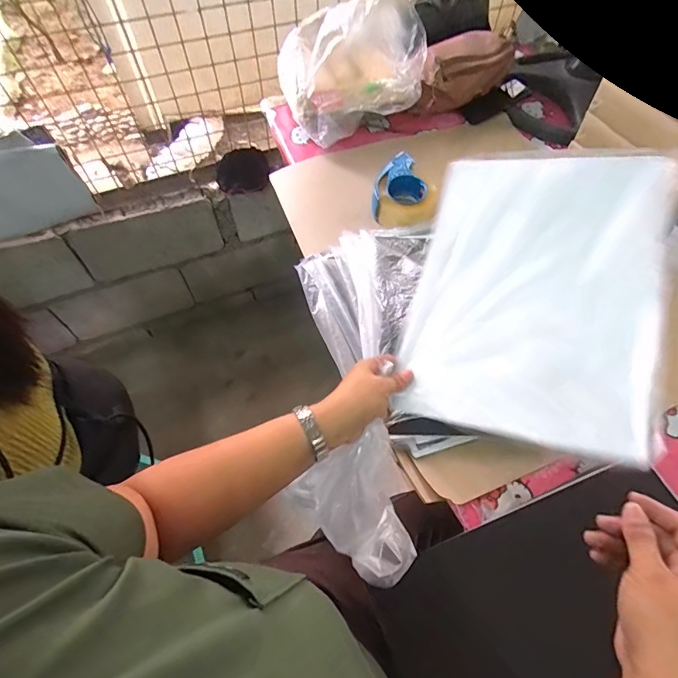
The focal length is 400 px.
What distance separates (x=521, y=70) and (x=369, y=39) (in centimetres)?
43.3

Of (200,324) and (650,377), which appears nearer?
(650,377)

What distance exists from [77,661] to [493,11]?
1496 mm

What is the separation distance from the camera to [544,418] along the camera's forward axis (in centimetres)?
43.0

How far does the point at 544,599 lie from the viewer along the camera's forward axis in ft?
1.55

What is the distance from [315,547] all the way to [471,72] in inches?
40.15

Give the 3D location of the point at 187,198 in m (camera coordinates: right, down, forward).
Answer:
(-0.440, -0.410, 1.175)

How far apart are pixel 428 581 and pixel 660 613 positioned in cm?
27.5

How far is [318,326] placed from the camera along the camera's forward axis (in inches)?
26.73

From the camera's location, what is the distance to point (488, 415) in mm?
449

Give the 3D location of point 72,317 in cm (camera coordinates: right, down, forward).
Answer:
(-85.2, -7.0, 129.5)

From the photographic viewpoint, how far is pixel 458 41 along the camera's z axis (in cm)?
93.0

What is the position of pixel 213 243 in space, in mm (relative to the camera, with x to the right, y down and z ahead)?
(-397, -303, 1279)

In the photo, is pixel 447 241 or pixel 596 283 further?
pixel 447 241

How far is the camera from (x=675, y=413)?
0.59 meters

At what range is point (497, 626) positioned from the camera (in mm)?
474

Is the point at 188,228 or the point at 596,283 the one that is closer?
the point at 596,283

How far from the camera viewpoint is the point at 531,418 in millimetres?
434

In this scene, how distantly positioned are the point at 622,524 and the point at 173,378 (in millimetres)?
1269

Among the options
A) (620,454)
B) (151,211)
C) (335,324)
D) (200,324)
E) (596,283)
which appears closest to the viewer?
(620,454)

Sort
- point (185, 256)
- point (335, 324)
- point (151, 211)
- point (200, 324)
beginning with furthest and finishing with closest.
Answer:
point (200, 324)
point (185, 256)
point (151, 211)
point (335, 324)

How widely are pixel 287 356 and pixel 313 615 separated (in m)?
1.10

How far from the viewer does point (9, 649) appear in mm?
145
